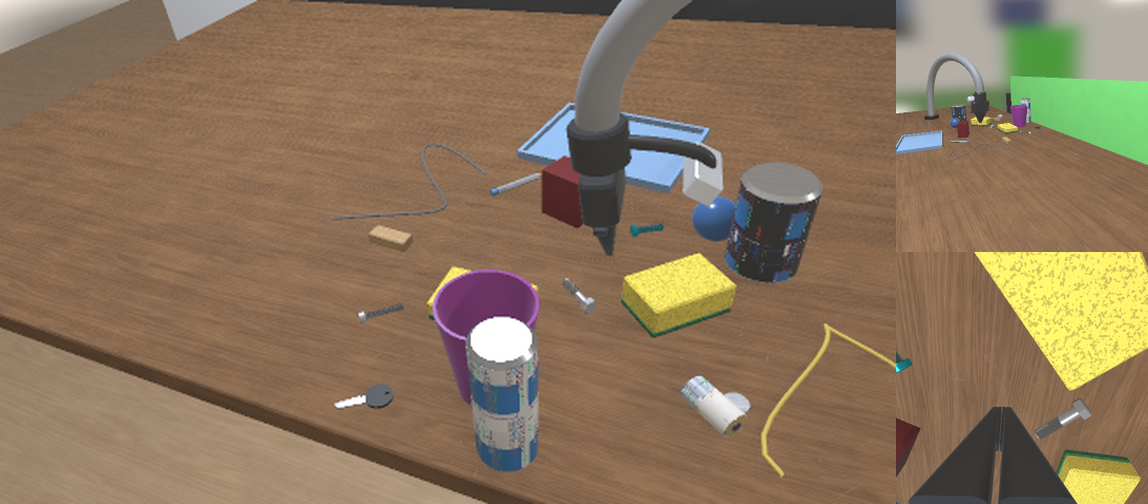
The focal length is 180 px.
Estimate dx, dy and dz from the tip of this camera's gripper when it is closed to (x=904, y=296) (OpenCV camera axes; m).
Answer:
(-0.066, -0.077, -0.003)

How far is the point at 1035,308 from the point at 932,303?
77 millimetres

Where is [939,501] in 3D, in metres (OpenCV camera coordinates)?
(-0.031, 0.047, 0.067)

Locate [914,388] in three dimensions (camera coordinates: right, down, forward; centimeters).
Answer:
(-9.2, 0.9, 14.9)

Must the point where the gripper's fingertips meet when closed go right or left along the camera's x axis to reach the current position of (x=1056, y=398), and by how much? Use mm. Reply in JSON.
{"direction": "right", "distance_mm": 43}

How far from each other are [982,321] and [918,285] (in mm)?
47

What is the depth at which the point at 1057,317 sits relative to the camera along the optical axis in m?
0.092

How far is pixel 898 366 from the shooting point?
0.408 ft

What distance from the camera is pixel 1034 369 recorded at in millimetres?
143

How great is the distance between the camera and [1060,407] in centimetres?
16.0

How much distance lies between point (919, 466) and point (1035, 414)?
5.62 inches

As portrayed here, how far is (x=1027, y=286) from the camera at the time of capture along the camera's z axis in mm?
85

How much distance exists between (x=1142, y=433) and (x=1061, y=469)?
8.3cm

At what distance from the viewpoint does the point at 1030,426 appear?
0.552 feet

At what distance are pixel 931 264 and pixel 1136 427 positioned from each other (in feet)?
0.689

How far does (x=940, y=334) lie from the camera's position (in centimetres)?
13.0

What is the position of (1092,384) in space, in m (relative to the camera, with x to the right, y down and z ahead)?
(0.058, 0.005, 0.150)

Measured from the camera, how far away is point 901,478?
0.199 meters

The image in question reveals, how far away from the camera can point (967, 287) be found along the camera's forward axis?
0.384 ft

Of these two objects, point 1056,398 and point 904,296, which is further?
point 1056,398

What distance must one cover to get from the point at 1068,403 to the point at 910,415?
14.4cm
